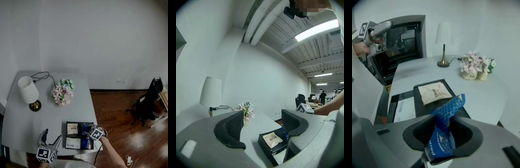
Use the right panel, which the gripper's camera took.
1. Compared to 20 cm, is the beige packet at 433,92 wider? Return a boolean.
False
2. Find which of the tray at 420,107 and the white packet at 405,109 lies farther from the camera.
The white packet.
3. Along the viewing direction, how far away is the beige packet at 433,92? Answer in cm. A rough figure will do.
18 cm.
